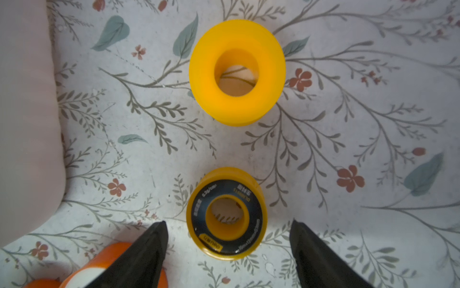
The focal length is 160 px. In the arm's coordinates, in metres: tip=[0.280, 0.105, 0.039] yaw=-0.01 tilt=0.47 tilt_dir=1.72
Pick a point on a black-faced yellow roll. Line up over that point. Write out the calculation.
Black-faced yellow roll: pixel (198, 211)
Where the gripper would land: (231, 211)
Gap right in the image ≈ -0.021 m
Gap up in the image ≈ 0.007 m
Image right, in the arm's axes = (cos(yaw), sin(yaw)) = (cos(-0.01), sin(-0.01)) = (1.000, -0.010)
Image up, in the arm's axes = (-sin(yaw), cos(yaw)) = (0.010, 1.000)
Move = gap right × image right + gap up × image up = -0.021 × (1.000, -0.010) + 0.007 × (0.010, 1.000) = (-0.021, 0.007) m
New position = tip + move = (0.280, 0.105) + (-0.021, 0.007) = (0.259, 0.112) m
Distance to move = √((-0.021)² + 0.007²) = 0.022 m
Lined up already (within 0.02 m)? 0.022 ≥ 0.02, so no
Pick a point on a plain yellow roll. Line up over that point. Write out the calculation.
Plain yellow roll: pixel (201, 72)
Where the gripper would land: (231, 211)
Gap right in the image ≈ -0.018 m
Gap up in the image ≈ 0.090 m
Image right, in the arm's axes = (cos(yaw), sin(yaw)) = (cos(-0.01), sin(-0.01)) = (1.000, -0.010)
Image up, in the arm's axes = (-sin(yaw), cos(yaw)) = (0.010, 1.000)
Move = gap right × image right + gap up × image up = -0.018 × (1.000, -0.010) + 0.090 × (0.010, 1.000) = (-0.017, 0.090) m
New position = tip + move = (0.280, 0.105) + (-0.017, 0.090) = (0.263, 0.195) m
Distance to move = √((-0.017)² + 0.090²) = 0.092 m
Lined up already (within 0.02 m)? 0.092 ≥ 0.02, so no
